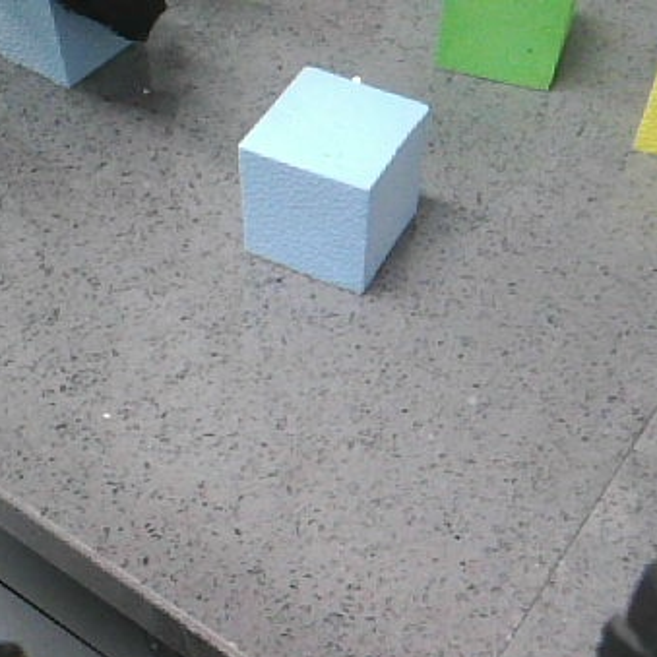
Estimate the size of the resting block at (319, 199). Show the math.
True size ≈ 8.1 cm
Opposite edges: (296, 270), (358, 84)
Size in the image = √((358 - 296)² + (270 - 84)²) = 196 px
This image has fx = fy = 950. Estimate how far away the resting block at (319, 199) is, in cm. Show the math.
Distance = focal length · true size / size in the image = 950 · 8.1 / 196 = 39.3 cm
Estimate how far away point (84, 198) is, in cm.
45.3
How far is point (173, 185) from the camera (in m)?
0.460
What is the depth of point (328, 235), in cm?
39.9
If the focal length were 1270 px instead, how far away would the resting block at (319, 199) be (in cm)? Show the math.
Distance = focal length · true size / size in the image = 1270 · 8.1 / 196 = 52.5 cm
